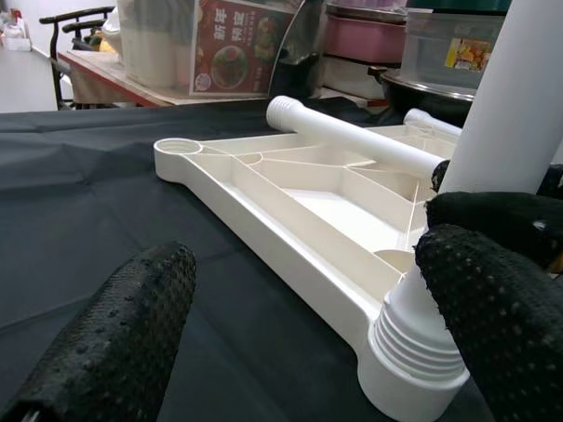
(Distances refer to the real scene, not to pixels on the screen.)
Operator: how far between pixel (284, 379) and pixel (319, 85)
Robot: 35.6 in
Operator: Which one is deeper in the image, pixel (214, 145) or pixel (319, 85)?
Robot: Pixel (319, 85)
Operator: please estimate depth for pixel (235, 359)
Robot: 8.8 in
